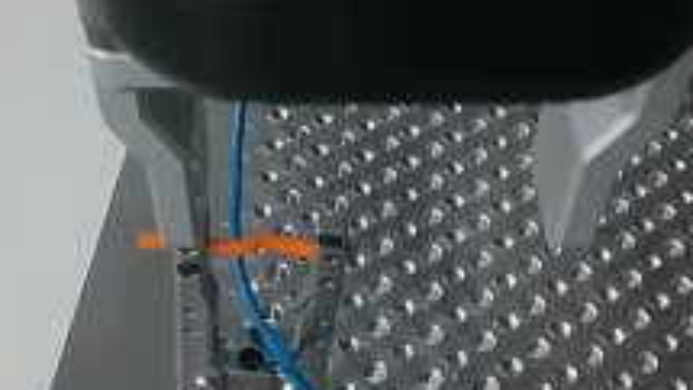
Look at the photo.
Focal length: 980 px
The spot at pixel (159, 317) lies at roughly 361 millimeters from the camera.
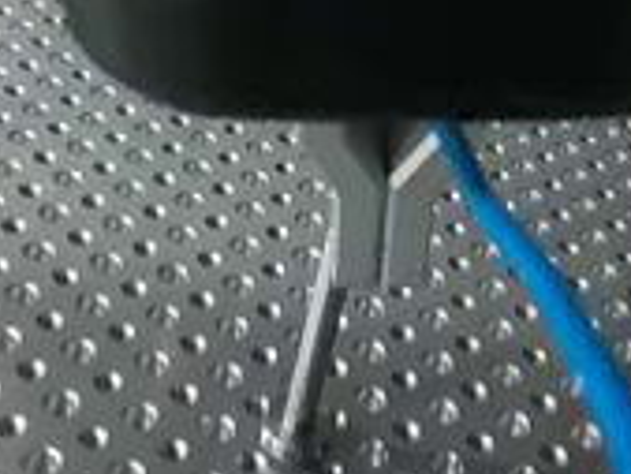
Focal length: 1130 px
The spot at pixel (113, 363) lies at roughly 302 millimeters from the camera.
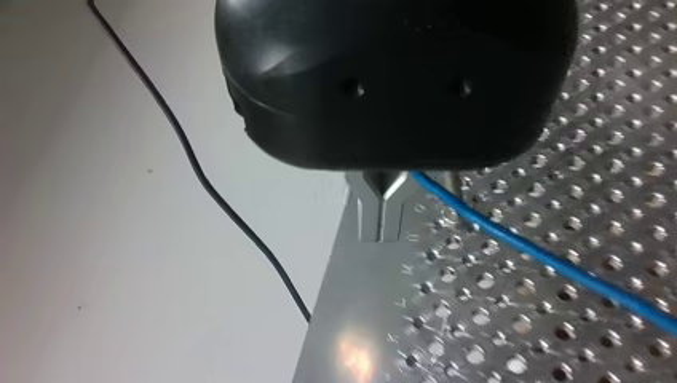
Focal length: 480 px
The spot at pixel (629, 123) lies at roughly 289 millimeters from the camera.
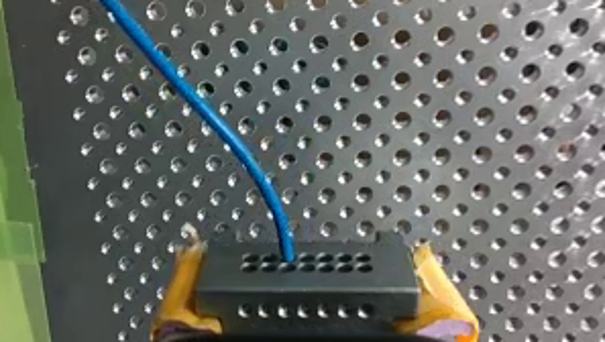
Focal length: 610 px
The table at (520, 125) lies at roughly 308 millimeters from the camera.
